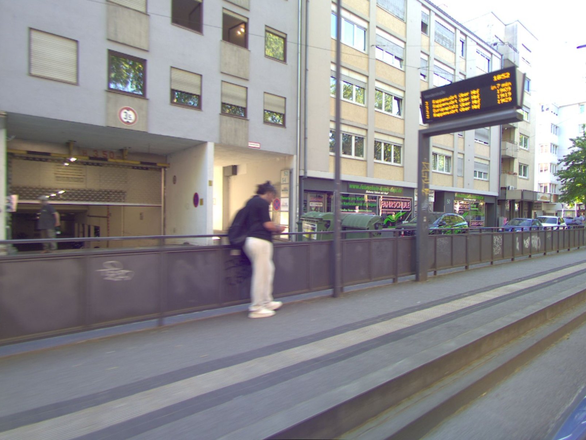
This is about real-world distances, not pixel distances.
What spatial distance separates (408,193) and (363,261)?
17.3 m

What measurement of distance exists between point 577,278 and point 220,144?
1228cm

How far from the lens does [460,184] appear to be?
26194mm

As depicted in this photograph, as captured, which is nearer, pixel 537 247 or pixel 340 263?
pixel 340 263

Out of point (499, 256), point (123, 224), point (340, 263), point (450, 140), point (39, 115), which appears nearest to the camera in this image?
point (340, 263)

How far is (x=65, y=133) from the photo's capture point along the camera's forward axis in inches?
521

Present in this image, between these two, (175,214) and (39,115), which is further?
(175,214)

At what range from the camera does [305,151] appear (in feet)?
54.2

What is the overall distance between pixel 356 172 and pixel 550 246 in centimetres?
947

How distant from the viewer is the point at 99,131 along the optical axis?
12757 millimetres

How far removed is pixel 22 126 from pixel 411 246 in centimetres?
1292

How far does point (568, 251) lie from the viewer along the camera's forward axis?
12.4 m

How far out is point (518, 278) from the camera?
22.4 ft

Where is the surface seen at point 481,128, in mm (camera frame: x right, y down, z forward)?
(14853, -6953, 28176)

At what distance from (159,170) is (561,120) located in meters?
56.5

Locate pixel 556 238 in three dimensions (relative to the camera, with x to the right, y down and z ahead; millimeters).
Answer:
(9296, 644, 12526)

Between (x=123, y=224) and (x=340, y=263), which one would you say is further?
(x=123, y=224)

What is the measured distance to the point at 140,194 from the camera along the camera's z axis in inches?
817

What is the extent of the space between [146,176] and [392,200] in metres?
13.9

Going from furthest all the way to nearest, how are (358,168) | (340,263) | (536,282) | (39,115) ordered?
(358,168), (39,115), (536,282), (340,263)

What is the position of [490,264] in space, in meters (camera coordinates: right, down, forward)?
(4.92, 1.06, 8.91)

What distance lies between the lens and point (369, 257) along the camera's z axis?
6.18 metres

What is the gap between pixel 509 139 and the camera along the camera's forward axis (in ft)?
108
